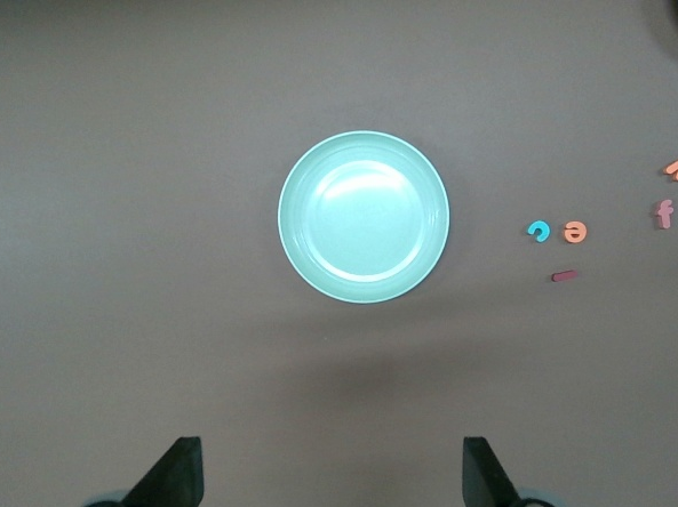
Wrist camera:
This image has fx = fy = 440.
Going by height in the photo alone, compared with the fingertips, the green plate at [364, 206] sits higher.
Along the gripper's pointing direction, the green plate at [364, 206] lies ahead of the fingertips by 37 cm.
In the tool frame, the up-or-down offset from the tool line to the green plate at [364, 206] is 12 cm up.
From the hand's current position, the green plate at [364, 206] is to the right.
